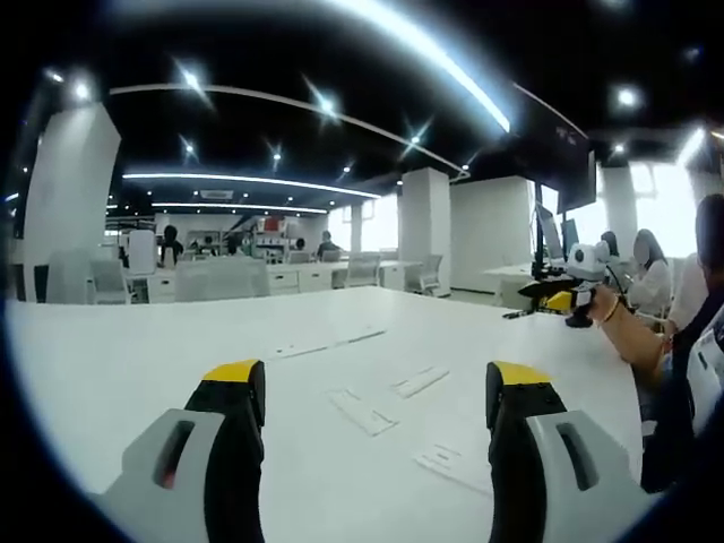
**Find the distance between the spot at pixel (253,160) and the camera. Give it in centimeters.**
396.4cm.

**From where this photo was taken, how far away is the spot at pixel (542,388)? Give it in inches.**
2.8in.

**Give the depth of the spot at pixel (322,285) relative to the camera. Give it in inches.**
116.0in.

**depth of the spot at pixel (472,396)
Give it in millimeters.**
316mm.

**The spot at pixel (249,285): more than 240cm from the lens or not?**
No.

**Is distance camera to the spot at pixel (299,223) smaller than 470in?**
Yes.

